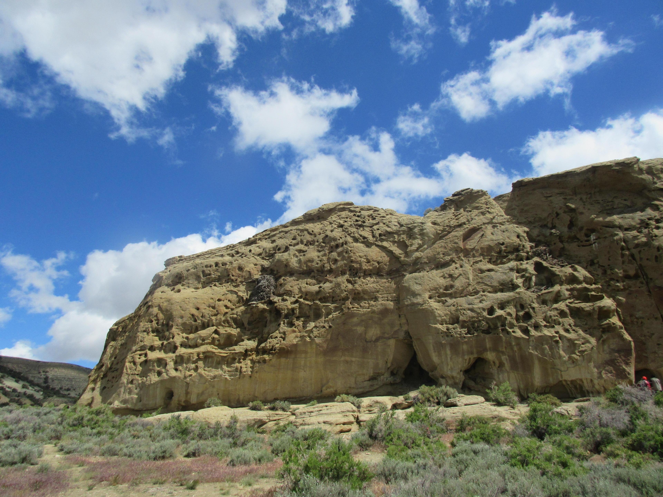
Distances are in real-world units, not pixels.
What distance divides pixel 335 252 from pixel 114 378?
12.0 meters

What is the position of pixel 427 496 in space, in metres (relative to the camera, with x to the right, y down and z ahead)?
(1.36, 3.52, 5.76)

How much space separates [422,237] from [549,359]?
7.66 meters

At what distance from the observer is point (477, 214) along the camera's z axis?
61.3ft

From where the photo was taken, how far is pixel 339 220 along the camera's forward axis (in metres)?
21.7

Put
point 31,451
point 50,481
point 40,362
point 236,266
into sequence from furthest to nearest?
point 40,362, point 236,266, point 31,451, point 50,481

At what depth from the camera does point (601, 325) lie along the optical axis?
13.8m

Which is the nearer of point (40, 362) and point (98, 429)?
point (98, 429)

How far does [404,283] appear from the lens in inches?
699

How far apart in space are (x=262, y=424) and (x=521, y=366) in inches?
368

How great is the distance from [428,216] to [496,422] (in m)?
11.1

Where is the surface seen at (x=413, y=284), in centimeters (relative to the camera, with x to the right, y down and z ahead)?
(351, 157, 1745)

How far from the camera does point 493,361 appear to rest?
14.9 m

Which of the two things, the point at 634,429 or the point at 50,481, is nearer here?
the point at 50,481

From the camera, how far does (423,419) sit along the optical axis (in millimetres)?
11945

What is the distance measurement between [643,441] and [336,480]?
6.17 meters

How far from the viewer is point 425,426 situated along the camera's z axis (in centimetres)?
1156

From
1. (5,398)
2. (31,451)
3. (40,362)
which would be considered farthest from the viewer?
(40,362)

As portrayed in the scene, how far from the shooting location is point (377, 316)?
1762 cm

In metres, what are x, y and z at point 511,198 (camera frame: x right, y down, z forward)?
(8.49, -2.34, 19.12)

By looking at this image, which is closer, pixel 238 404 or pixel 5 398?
pixel 238 404

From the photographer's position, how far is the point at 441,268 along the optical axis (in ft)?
57.9

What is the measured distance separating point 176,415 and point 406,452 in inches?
392
